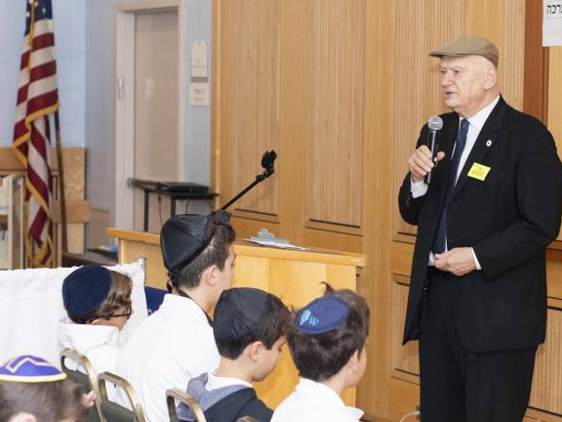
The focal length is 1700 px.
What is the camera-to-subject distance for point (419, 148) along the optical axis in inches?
228

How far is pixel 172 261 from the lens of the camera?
512 centimetres

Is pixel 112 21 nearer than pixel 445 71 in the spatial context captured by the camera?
No

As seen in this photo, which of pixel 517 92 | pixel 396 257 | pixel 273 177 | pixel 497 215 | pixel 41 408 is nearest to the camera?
pixel 41 408

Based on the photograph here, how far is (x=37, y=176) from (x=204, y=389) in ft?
31.1

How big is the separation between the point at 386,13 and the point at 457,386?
2762 mm

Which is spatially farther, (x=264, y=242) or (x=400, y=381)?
(x=400, y=381)

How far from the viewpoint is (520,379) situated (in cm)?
587

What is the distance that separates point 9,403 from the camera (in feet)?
10.3

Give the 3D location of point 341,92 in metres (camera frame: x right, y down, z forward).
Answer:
(0.32, -0.62, 8.94)

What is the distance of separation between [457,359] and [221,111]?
16.3 feet

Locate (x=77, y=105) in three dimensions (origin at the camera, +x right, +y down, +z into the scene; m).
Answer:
(-1.71, -0.89, 14.35)

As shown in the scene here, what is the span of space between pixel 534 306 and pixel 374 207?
2.74 metres

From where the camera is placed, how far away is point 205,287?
5066mm

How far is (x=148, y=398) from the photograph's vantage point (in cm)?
448

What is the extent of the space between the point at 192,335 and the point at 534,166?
5.23ft

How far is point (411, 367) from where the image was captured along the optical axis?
827cm

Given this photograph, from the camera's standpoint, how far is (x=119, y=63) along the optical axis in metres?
13.1

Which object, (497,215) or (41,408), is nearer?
(41,408)

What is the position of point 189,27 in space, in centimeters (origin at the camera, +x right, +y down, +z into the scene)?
(-60, -121, 1127)

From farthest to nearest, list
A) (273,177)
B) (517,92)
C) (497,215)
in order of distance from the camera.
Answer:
1. (273,177)
2. (517,92)
3. (497,215)

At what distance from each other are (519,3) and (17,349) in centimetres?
268

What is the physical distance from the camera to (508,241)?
565 cm
